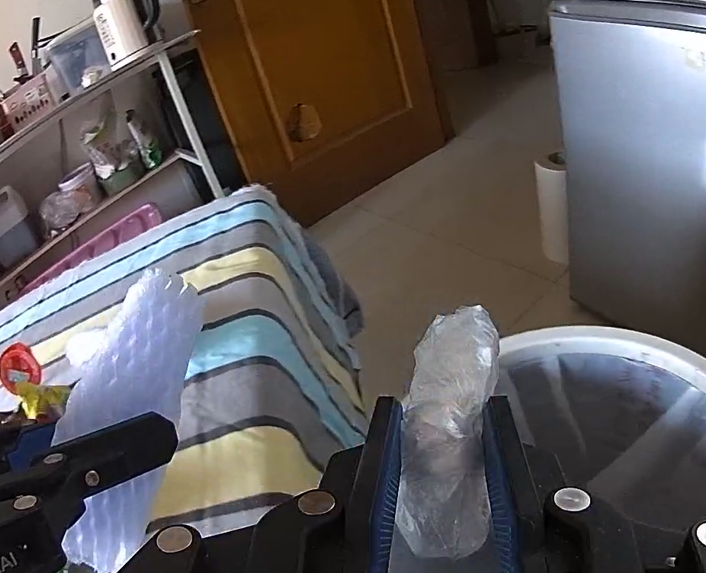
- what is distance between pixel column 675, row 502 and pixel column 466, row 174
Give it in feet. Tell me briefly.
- That's roughly 4.5 feet.
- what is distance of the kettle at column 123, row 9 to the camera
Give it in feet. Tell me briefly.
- 2.8 feet from the camera.
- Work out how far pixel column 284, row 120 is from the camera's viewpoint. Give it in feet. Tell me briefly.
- About 4.4 feet from the camera.
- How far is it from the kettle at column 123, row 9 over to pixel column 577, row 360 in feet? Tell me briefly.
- About 3.8 feet.
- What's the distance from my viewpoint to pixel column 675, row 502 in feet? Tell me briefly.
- Around 0.8 feet.
